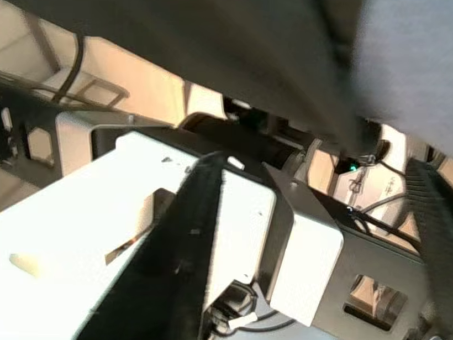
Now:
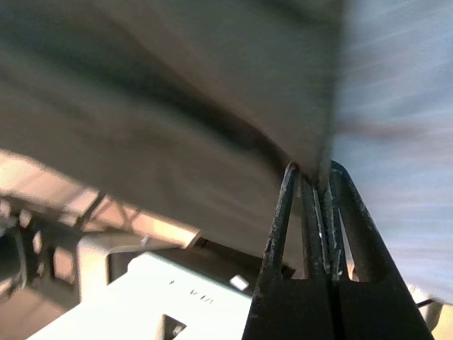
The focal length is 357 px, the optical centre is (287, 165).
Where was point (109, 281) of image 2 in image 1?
[93, 159]
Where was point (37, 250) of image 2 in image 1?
[8, 128]
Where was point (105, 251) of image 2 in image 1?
[87, 126]
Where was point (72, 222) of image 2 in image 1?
[46, 97]
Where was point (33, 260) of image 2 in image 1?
[3, 136]
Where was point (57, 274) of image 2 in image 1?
[34, 157]
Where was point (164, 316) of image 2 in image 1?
[161, 190]
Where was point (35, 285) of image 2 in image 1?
[9, 165]
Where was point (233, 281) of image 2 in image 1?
[230, 160]
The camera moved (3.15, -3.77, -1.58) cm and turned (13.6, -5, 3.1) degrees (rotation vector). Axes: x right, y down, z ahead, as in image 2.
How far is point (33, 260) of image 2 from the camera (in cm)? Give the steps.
Match in image 1: (3, 136)
Lens distortion: small
Corrected for the turn = (3, 136) rotated by (-13.6, 5, -3.1) degrees = (48, 234)
Disparity in y = 234 − 260 = -26 px
Pixels from centre = 234 − 165 = 69 px
Depth = (focal length × move down − pixels from centre × move ahead) / disparity = (357 × (-3.77) − 69 × (-1.58)) / (-26) = (-1345.89 − (-109.02)) / (-26) = -1236.87 / (-26) = 47.6 cm
